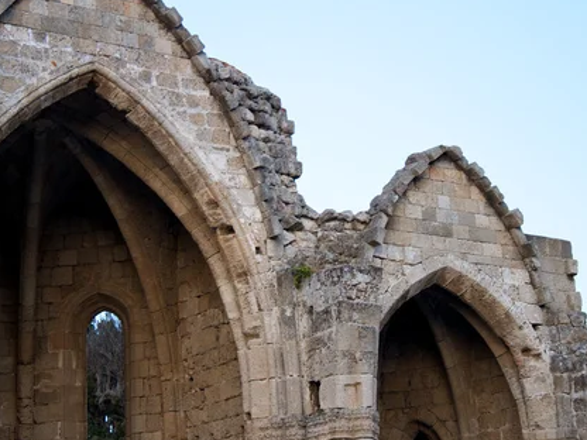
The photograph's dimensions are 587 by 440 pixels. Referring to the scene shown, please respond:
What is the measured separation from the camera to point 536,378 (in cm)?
1534

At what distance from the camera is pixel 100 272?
16.9 metres

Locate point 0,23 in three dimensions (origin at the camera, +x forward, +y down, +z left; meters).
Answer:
(13.51, -1.84, 2.74)

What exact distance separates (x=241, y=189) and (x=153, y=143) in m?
0.98

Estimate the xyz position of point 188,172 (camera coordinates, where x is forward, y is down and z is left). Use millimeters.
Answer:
(14138, -462, 1028)

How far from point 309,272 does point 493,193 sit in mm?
2963

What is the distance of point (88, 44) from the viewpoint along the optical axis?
13.9 metres

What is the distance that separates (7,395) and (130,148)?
135 inches

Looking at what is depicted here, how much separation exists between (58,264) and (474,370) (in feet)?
16.3

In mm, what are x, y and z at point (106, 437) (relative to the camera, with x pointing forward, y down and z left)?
(25687, 3865, 3314)

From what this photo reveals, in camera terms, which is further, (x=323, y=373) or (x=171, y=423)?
(x=171, y=423)

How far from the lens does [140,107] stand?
1401 centimetres

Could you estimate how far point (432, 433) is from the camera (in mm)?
16698

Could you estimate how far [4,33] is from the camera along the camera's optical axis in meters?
13.5

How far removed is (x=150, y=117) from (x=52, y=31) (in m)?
1.24

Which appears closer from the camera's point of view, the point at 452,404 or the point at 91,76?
the point at 91,76

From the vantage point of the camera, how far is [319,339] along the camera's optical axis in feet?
44.1

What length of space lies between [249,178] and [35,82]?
2.29 metres

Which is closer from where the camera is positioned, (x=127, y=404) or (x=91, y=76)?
(x=91, y=76)

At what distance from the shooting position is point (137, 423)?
1619 centimetres

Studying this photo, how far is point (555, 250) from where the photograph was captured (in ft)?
53.1
